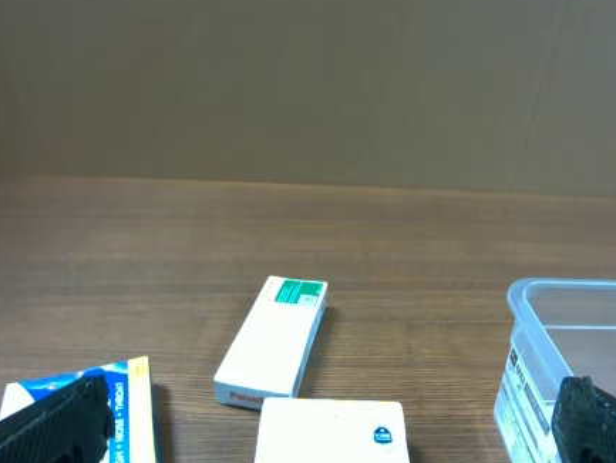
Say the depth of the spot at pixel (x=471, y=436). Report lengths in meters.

approximately 0.284m

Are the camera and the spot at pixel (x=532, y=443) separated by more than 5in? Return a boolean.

true

